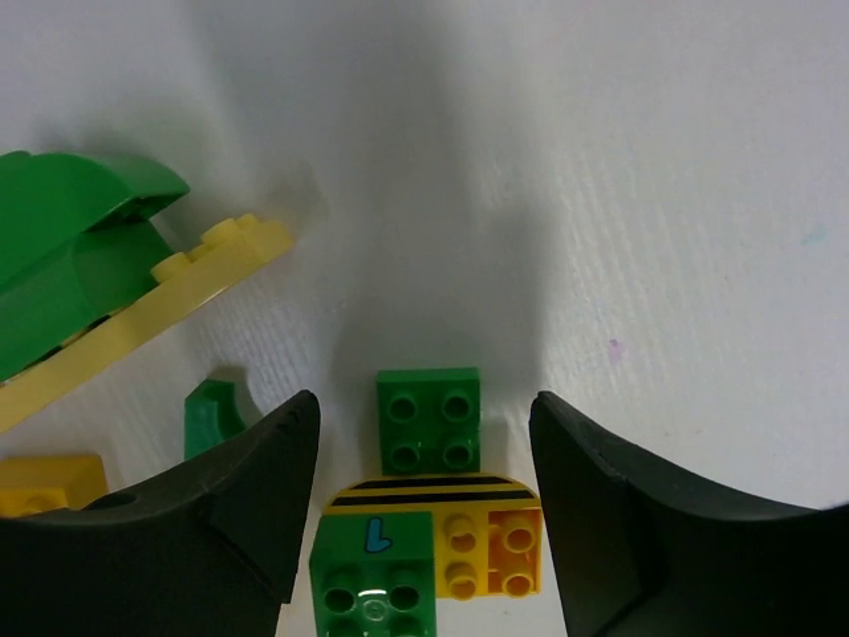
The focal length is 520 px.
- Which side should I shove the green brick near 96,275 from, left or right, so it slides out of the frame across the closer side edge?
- right
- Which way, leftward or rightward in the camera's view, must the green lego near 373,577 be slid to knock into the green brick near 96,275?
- leftward
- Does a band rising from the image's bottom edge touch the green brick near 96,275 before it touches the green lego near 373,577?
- no
